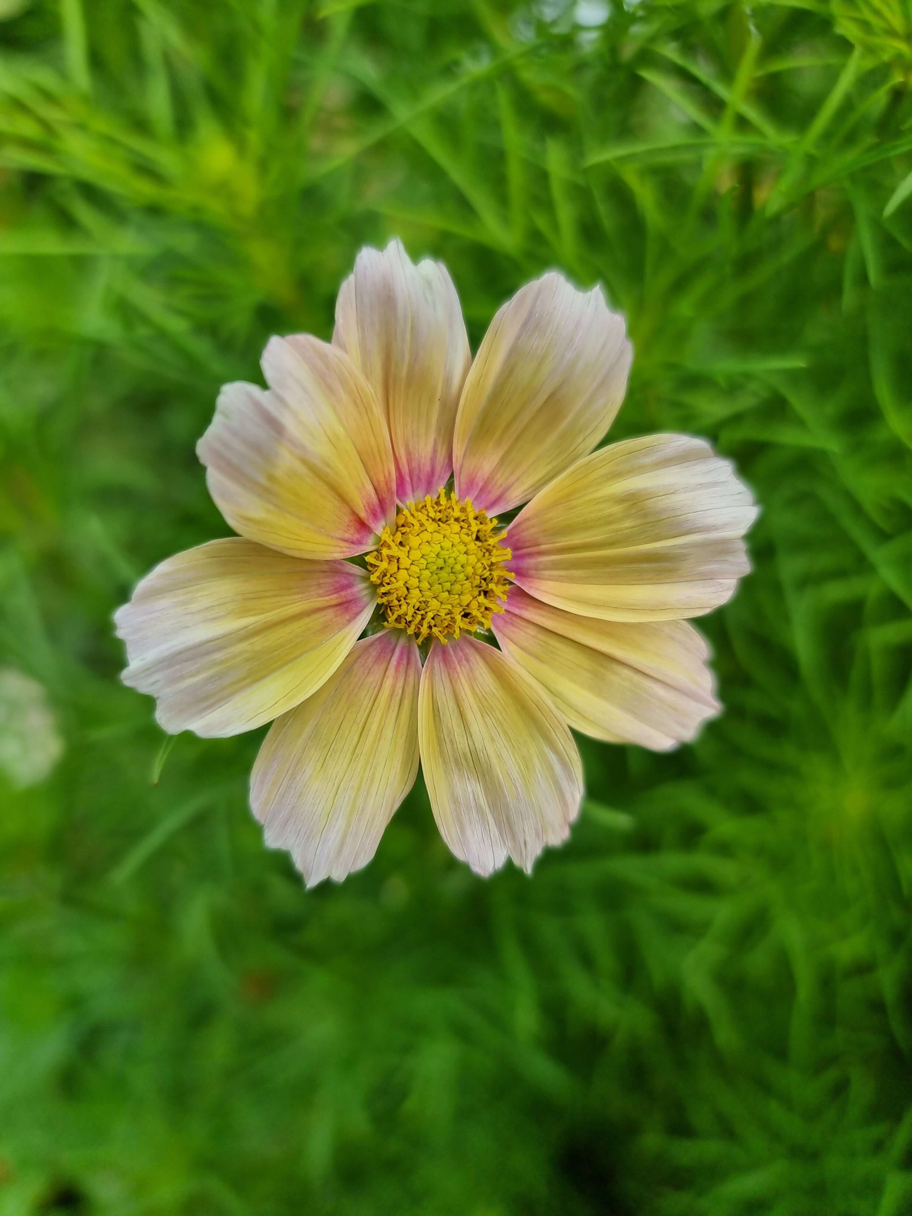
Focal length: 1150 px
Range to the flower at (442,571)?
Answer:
Around 12.3 cm.
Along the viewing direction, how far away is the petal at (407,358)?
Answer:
Maybe 11.4 cm.
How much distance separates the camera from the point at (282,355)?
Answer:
Roughly 10.4 cm.
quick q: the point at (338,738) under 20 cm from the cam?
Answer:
yes
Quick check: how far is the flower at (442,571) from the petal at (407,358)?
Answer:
Straight line: 2.3 cm.
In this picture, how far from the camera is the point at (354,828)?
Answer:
Somewhere near 11.5 cm.
